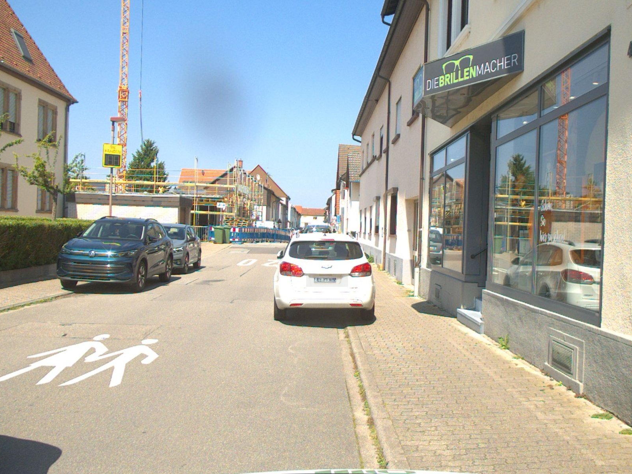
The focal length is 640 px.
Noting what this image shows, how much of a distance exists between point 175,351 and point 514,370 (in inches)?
163

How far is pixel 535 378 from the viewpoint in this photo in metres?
6.65

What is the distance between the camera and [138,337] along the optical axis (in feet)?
29.5

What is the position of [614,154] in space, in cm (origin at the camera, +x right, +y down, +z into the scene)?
(261, -69, 552)

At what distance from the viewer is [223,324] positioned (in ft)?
34.8

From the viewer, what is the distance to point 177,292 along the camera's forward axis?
49.9ft

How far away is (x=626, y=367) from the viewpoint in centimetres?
516

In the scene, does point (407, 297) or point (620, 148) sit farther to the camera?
point (407, 297)

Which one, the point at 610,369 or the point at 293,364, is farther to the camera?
the point at 293,364

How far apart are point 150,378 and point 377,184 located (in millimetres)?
22125

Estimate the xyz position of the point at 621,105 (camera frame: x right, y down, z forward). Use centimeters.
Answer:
(263, -108, 541)

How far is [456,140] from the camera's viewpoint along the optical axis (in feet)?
39.1

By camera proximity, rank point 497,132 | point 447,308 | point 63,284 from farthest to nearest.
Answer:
point 63,284 > point 447,308 > point 497,132

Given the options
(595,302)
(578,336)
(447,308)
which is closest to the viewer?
(578,336)

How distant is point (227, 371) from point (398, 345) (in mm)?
2662

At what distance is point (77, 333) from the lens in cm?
920

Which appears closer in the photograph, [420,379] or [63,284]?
[420,379]

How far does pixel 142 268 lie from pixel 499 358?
9822mm

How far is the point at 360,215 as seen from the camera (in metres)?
39.6

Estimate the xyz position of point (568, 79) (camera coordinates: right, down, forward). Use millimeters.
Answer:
(2956, -1756, 7387)

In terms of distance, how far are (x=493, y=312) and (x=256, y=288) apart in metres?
8.28

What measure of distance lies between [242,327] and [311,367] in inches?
117

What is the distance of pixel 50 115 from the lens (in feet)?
113
